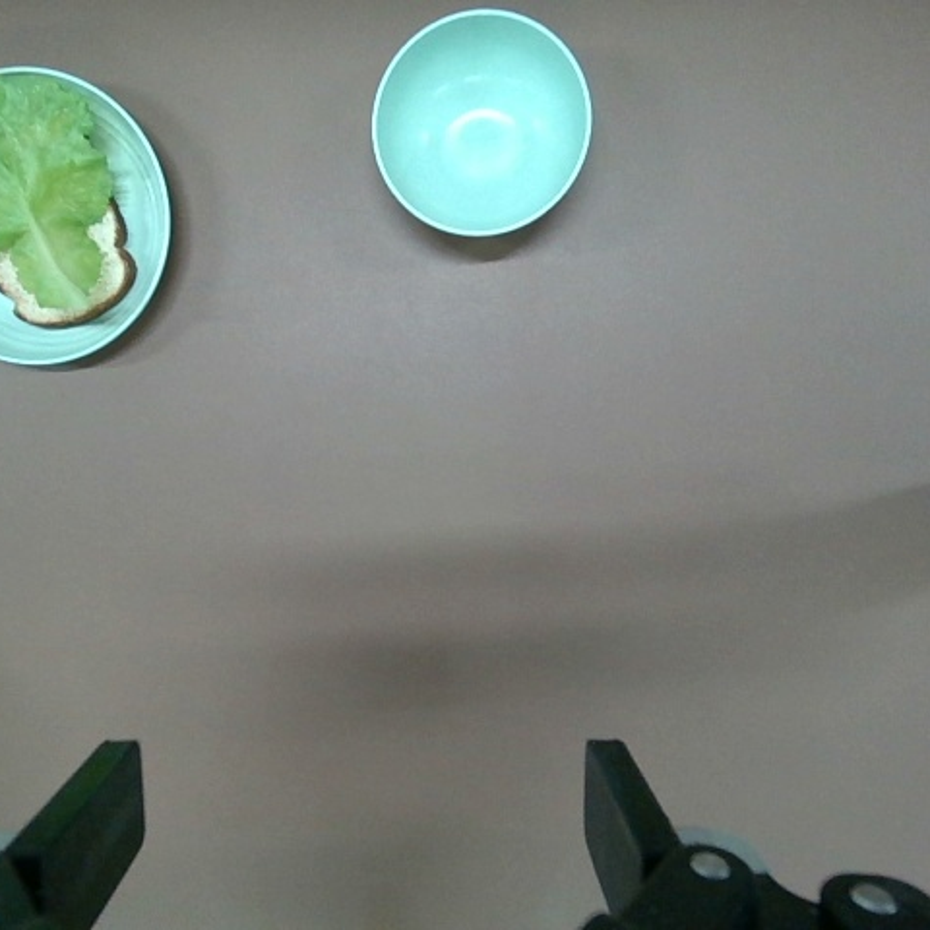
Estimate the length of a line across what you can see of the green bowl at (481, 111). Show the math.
True size ≈ 13.3 cm
Edge pixels: (372, 123), (589, 123)
Apparent size = 589 − 372 = 217 px
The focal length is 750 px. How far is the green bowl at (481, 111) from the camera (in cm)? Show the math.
Depth = focal length × true size / apparent size = 750 × 13.3 / 217 = 46.0 cm
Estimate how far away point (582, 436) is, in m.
0.53
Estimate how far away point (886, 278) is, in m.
0.50
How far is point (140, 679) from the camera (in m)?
0.57
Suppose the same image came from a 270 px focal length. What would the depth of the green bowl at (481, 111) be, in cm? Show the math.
Depth = focal length × true size / apparent size = 270 × 13.3 / 217 = 16.5 cm
